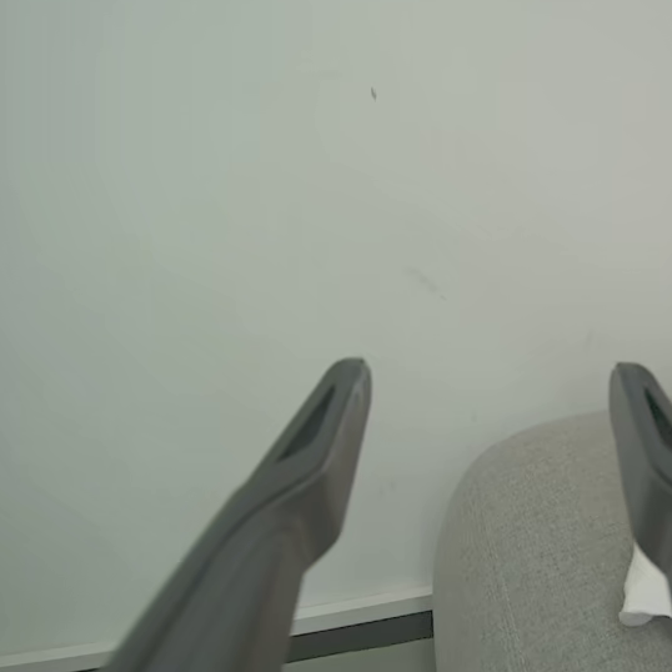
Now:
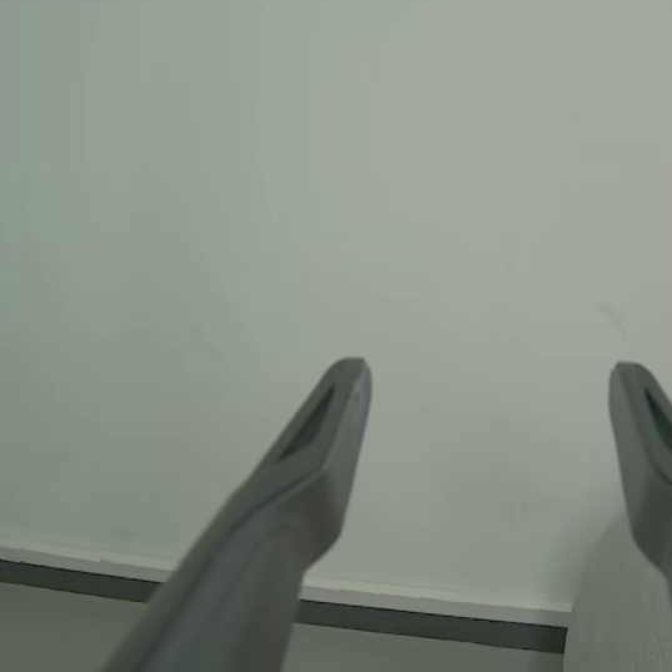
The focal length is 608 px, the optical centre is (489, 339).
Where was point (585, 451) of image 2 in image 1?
[426, 423]
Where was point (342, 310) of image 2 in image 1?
[117, 327]
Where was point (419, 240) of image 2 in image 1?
[188, 232]
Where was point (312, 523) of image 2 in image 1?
on the gripper
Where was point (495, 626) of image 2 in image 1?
[376, 626]
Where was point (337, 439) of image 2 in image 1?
on the gripper
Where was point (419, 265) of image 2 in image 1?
[195, 260]
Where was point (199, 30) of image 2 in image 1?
out of view
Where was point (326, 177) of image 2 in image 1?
[58, 177]
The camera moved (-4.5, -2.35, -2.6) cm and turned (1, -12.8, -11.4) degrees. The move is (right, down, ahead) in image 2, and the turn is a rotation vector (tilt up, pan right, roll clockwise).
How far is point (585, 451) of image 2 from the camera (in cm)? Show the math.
Same point in image 1: (426, 423)
Lens distortion: small
Corrected for the turn = (426, 423) rotated by (-1, 12.8, 11.4) degrees = (545, 433)
Parallax in x = 545 - 585 = -40 px
Pixels from centre = 545 - 489 = 56 px
Depth = (focal length * move right - pixels from centre * move ahead) / parallax = (608 * (-4.5) - 56 * (-2.6)) / (-40) = (-2736 - (-145.6)) / (-40) = -2590.4 / (-40) = 64.8 cm
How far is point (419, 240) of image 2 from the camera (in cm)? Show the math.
Same point in image 1: (188, 232)
Lens distortion: small
Corrected for the turn = (188, 232) rotated by (-1, 12.8, 11.4) degrees = (366, 210)
Parallax in x = 366 - 419 = -53 px
Pixels from centre = 366 - 489 = -123 px
Depth = (focal length * move right - pixels from centre * move ahead) / parallax = (608 * (-4.5) - (-123) * (-2.6)) / (-53) = (-2736 - 319.8) / (-53) = -3055.8 / (-53) = 57.7 cm
